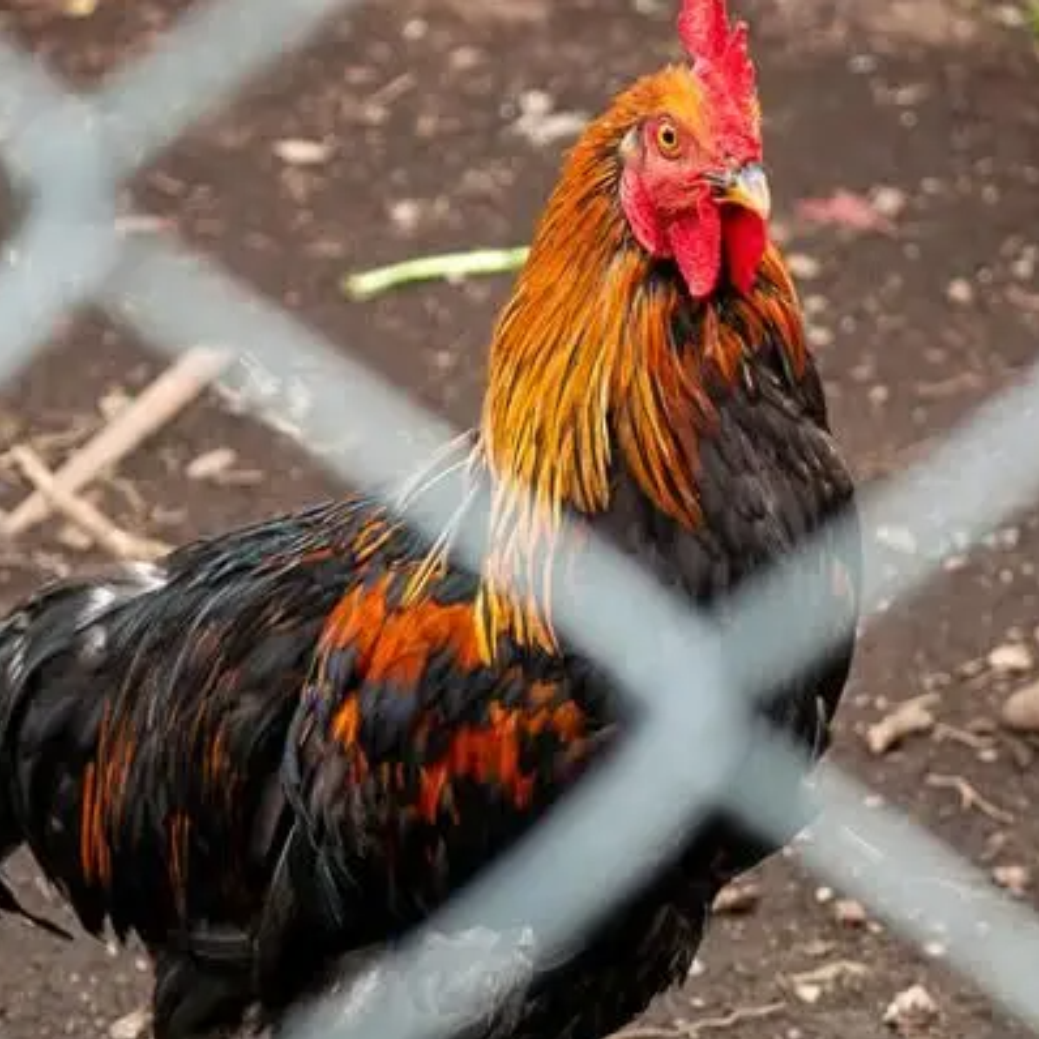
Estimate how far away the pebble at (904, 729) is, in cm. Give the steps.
Opposite edges: (865, 744), (932, 707)
True size ≈ 10.1 cm
Size in pixels = √((932 − 865)² + (744 − 707)²) = 77 px
Focal length ≈ 2550 px
Depth = focal length × true size ÷ size in pixels = 2550 × 10.1 ÷ 77 = 334.5 cm
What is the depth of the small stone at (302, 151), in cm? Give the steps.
Opposite edges: (273, 151), (332, 151)
True size ≈ 10.4 cm
Size in pixels = 332 − 273 = 59 px
Depth = focal length × true size ÷ size in pixels = 2550 × 10.4 ÷ 59 = 449.5 cm
